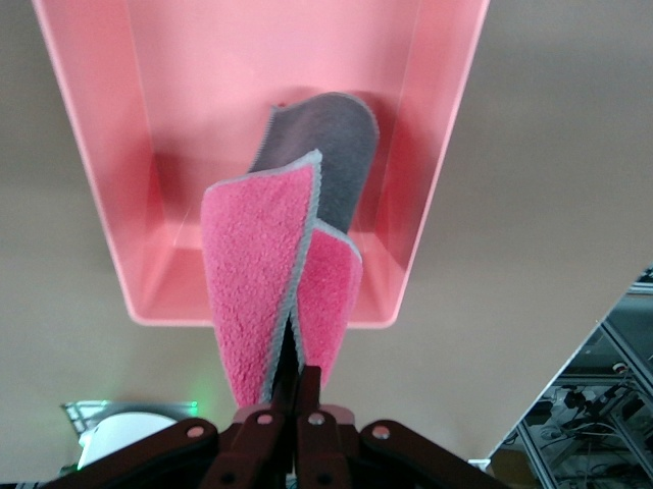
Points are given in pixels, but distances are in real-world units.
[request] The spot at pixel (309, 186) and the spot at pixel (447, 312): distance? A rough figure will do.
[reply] The Euclidean distance from the spot at pixel (309, 186) to the spot at pixel (447, 312) measures 398 mm.
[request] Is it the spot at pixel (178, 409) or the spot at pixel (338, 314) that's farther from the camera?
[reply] In this photo, of the spot at pixel (178, 409) and the spot at pixel (338, 314), the more distant one is the spot at pixel (178, 409).
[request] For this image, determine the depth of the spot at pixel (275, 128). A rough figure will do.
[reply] The distance between the camera and the spot at pixel (275, 128) comes out to 313 mm.
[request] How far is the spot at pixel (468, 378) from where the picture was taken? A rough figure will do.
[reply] The distance from the camera to the spot at pixel (468, 378) is 623 mm.
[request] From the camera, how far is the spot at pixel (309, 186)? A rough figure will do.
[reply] Judging by eye, the spot at pixel (309, 186) is 177 mm from the camera.
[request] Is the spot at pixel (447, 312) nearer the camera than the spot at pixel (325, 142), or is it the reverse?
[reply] Comparing the spot at pixel (447, 312) and the spot at pixel (325, 142), the smaller distance from the camera belongs to the spot at pixel (325, 142).
